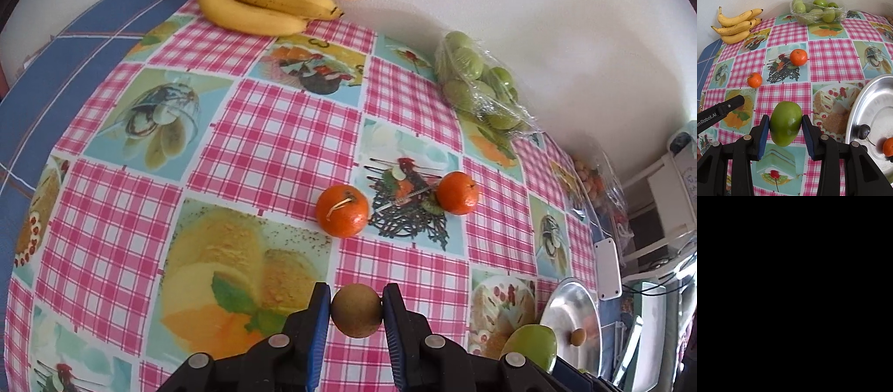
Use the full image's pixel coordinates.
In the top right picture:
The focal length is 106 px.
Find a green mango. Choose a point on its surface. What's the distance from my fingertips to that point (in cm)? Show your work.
Where the fingertips would meet: at (785, 119), depth ≈ 12.9 cm
Green mango: at (786, 124), depth ≈ 10.4 cm
Ahead = object depth - fingertip depth = 10.4 - 12.9 = -2.5 cm
Right of the fingertips ≈ 0.1 cm
Down from the fingertips ≈ -0.3 cm
Total distance = √(ahead² + right² + down²) = √((-2.5)² + 0.1² + (-0.3)²) = 2.5 cm
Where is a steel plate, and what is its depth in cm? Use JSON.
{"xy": [871, 100], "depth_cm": 15.8}
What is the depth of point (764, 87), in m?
0.252
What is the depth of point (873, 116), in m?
0.148
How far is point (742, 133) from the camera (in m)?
0.223
